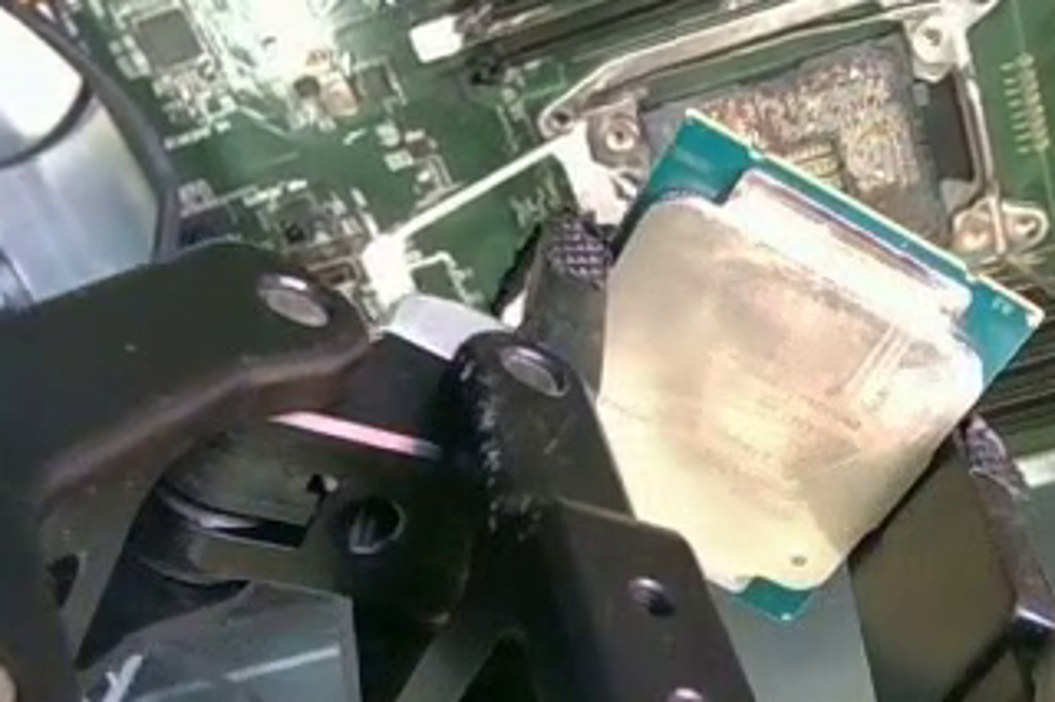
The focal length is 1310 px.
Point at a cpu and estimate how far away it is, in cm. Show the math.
Position in the image: (792, 390)
Edges: (608, 280), (920, 471)
Size in the image = sqrt((920 - 608)^2 + (471 - 280)^2) = 366 px
True size ≈ 4.2 cm
Distance = focal length * true size / size in the image = 1310 * 4.2 / 366 = 15.0 cm
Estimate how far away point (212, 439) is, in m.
0.097
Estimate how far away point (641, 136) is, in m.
0.288
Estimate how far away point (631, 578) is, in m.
0.088
